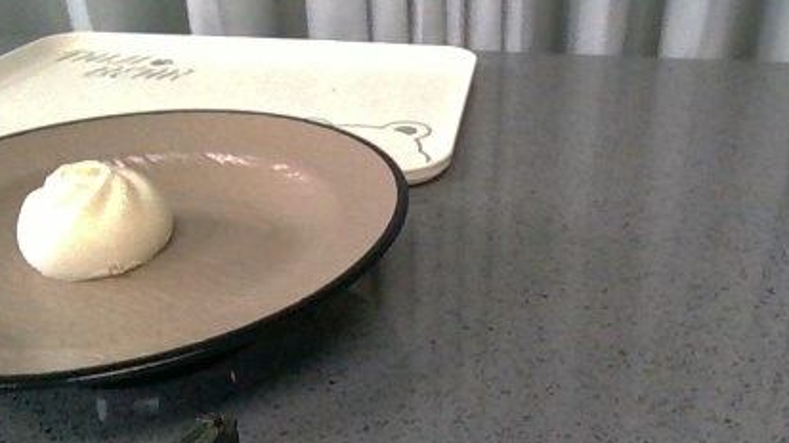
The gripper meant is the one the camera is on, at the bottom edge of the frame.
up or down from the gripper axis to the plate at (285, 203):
down
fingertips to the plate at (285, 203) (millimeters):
277
